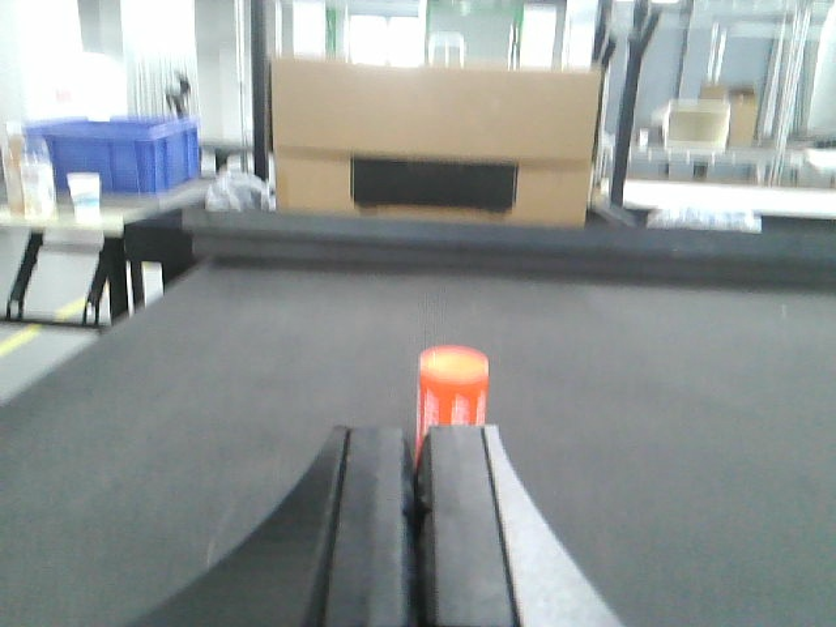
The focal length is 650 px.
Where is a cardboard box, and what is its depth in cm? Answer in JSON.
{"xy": [344, 116], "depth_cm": 90.7}
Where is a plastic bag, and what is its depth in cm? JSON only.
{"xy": [237, 190], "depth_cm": 143.9}
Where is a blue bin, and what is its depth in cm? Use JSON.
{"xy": [140, 156], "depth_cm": 149.9}
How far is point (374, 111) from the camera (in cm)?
90.5
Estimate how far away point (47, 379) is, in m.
0.574
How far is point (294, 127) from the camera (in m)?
0.912
